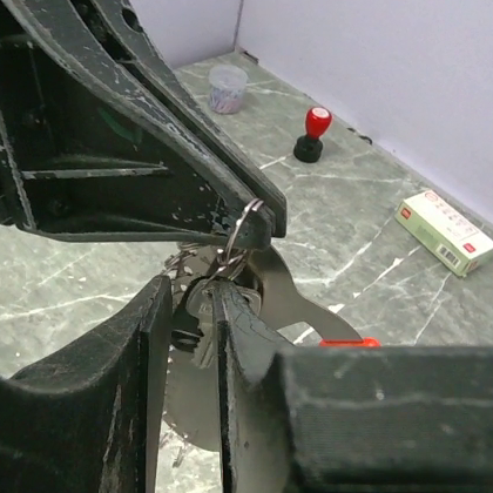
1. Would a gripper moving from the keys at x=202, y=305 to the flat silver tag at x=289, y=292 need to go rightward in the frame?
Yes.
2. To bring the keys at x=202, y=305 toward the flat silver tag at x=289, y=292, should the gripper drag it rightward in the image?
Yes.
